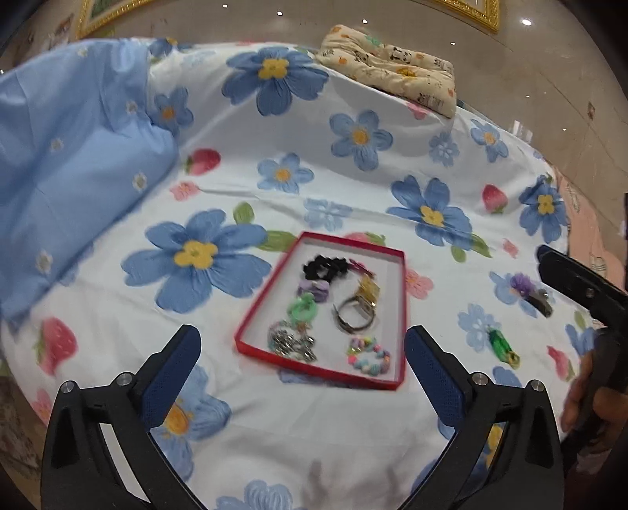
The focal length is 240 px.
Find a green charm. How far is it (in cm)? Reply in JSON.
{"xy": [302, 310], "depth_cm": 34.8}
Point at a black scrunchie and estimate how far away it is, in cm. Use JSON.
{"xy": [324, 268], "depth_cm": 42.4}
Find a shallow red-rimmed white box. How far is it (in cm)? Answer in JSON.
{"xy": [389, 326], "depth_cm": 33.5}
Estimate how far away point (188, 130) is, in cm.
58.5
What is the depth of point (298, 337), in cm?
31.5
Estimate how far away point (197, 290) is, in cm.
35.4
